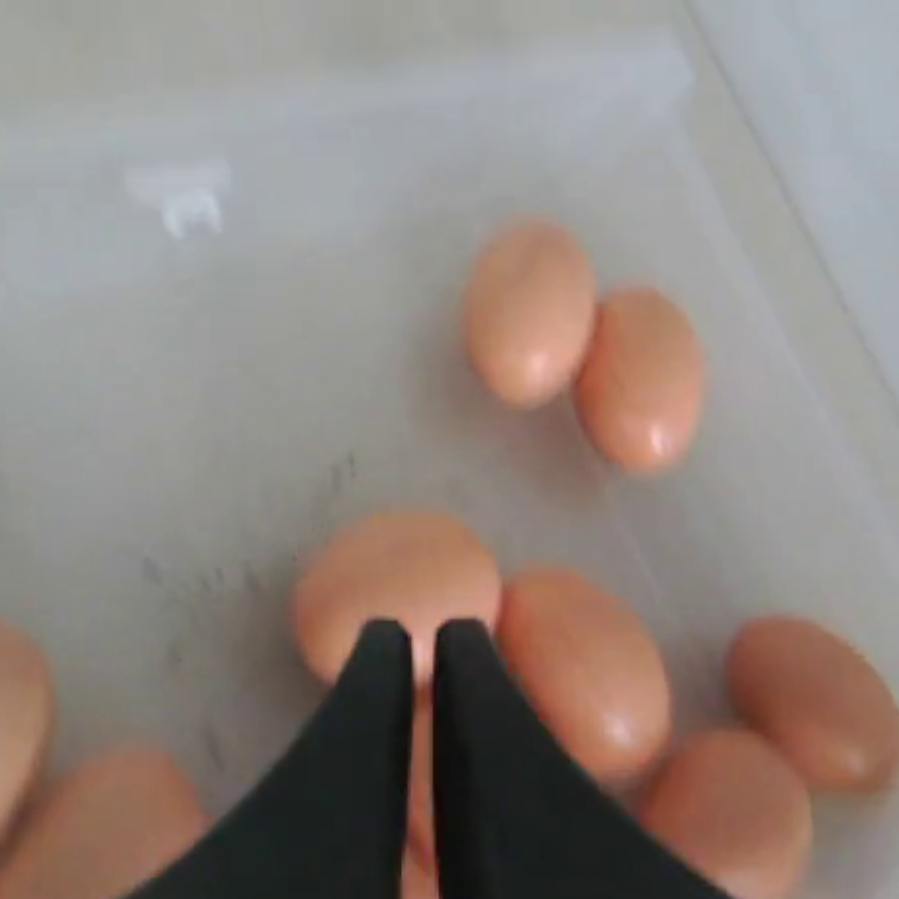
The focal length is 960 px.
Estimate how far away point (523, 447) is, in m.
0.33
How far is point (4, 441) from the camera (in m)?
0.25
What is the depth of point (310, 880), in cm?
6.5
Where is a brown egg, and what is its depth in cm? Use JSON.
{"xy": [804, 686], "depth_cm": 29.6}
